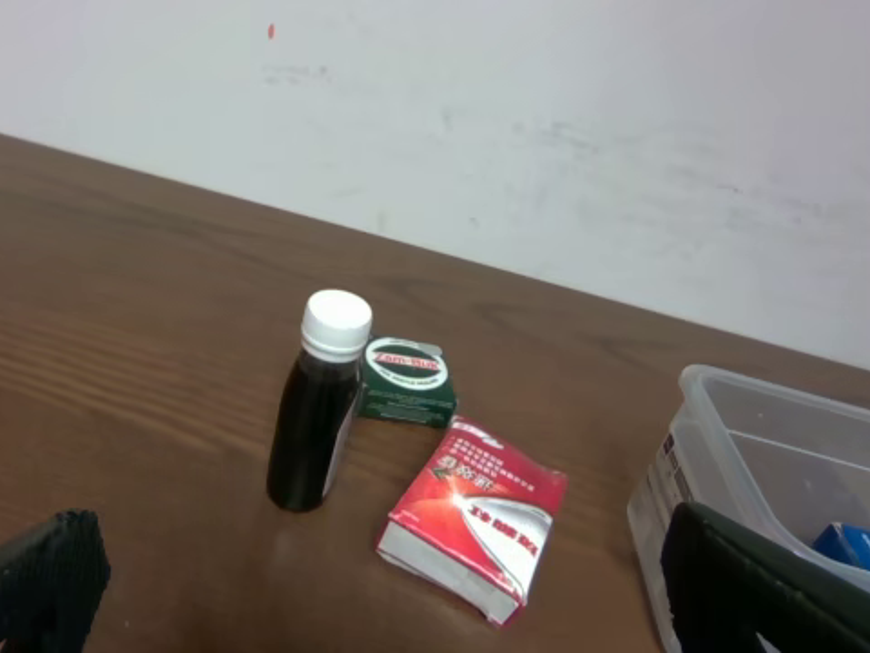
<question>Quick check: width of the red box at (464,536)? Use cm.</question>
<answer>6.7 cm</answer>
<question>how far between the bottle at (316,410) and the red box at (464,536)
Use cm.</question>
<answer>8.9 cm</answer>
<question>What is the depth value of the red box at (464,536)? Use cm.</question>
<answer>26.8 cm</answer>
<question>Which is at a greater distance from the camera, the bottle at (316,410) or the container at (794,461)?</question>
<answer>The container</answer>
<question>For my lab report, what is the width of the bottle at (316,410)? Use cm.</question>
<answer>3.5 cm</answer>
